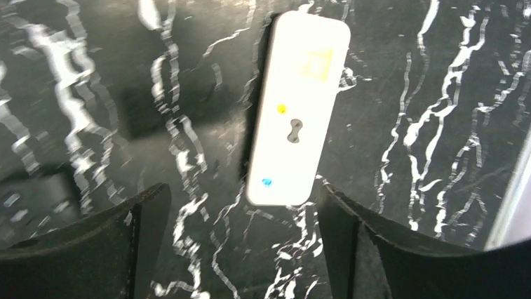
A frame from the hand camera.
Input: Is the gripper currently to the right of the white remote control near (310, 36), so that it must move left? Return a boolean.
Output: False
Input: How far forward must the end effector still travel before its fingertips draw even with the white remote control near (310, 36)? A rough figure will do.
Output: 9 cm.
